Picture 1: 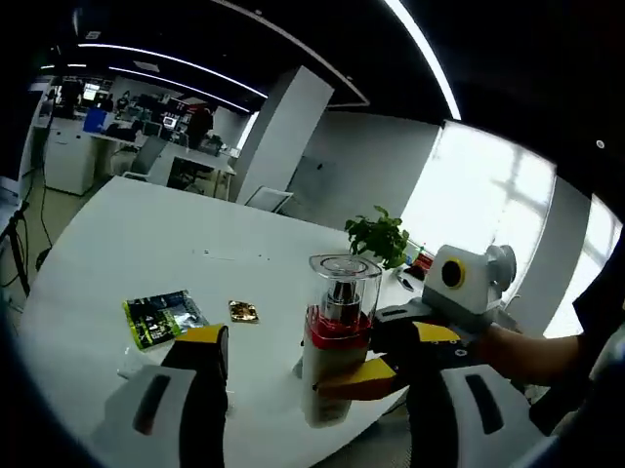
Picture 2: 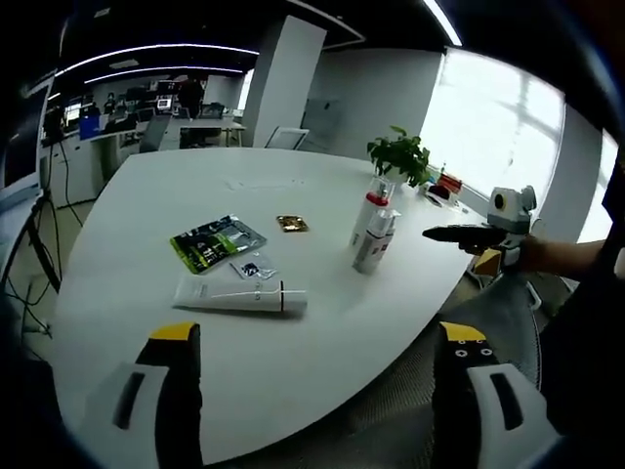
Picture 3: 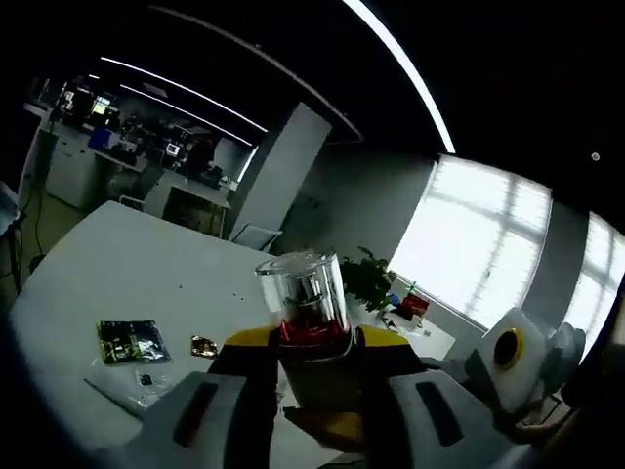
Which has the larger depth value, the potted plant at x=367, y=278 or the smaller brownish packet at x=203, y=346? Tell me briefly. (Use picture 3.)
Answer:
The potted plant is the more distant one.
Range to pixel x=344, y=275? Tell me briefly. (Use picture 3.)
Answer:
It's about 41.4 inches away.
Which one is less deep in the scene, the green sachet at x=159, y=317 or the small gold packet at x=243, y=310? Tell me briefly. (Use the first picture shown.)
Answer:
The green sachet.
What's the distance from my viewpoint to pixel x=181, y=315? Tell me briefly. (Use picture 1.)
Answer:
Close to 12.4 inches.
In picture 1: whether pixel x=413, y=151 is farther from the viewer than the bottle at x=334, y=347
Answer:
yes
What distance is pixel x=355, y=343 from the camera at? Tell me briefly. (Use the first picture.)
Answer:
Depth: 4.3 inches.
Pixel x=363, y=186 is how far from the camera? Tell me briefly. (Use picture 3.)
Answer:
The depth is 127.8 inches.
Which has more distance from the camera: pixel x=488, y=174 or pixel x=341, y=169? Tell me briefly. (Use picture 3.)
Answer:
Pixel x=341, y=169 sits farther back.
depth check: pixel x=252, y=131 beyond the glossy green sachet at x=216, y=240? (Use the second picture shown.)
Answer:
yes
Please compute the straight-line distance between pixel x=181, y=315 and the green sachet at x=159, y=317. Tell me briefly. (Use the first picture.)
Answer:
Best guess: 1.9 inches.
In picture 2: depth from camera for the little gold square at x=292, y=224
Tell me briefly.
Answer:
18.8 inches from the camera.
